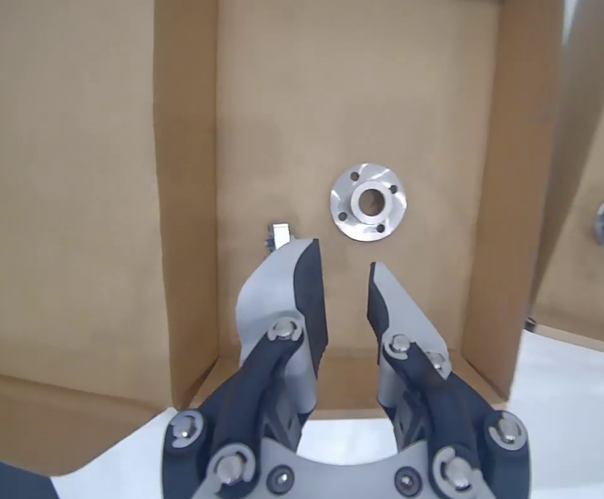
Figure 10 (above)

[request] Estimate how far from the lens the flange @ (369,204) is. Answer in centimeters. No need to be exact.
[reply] ~23 centimeters
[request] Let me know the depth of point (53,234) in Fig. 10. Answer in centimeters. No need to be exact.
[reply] ~18 centimeters
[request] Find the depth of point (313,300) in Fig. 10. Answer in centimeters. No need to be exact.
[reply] ~11 centimeters
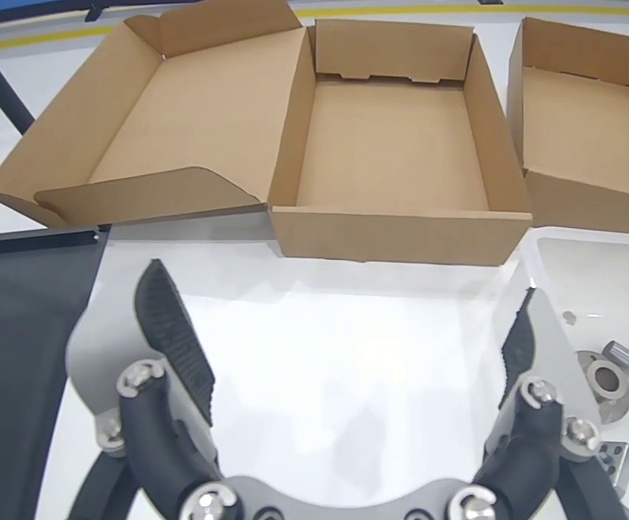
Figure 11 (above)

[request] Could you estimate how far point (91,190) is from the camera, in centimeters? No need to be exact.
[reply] ~29 centimeters
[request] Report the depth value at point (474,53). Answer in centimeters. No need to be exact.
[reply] ~44 centimeters
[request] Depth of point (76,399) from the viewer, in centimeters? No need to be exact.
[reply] ~28 centimeters
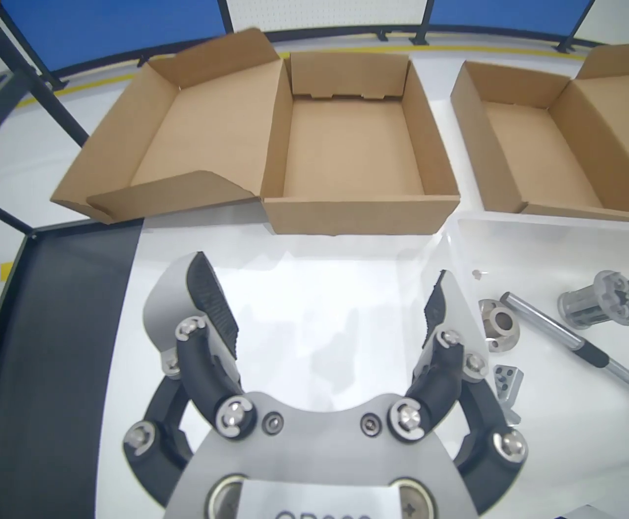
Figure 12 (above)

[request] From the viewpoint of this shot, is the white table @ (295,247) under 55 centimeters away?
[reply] yes
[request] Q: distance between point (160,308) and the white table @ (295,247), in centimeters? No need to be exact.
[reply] ~22 centimeters
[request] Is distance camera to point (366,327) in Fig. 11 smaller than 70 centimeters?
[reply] yes
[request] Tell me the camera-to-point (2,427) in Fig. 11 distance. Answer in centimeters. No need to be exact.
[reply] ~28 centimeters
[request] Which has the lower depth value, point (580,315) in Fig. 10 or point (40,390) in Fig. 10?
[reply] point (40,390) in Fig. 10
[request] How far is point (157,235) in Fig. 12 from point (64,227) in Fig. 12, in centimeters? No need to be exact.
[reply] ~20 centimeters
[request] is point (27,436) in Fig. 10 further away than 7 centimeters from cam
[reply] yes
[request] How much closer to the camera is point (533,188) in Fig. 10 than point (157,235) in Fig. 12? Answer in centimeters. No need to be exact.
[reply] 13 centimeters
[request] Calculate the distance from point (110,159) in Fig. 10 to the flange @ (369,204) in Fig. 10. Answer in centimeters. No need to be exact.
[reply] ~16 centimeters
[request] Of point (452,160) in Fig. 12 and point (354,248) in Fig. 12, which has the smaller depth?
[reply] point (354,248) in Fig. 12
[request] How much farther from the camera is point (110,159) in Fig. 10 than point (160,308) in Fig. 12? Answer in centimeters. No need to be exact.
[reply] 8 centimeters
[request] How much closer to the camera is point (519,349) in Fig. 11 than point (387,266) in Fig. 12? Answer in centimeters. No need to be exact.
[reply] 18 centimeters
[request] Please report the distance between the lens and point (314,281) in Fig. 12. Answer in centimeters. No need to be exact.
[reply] ~28 centimeters
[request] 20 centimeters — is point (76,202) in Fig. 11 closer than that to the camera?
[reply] no
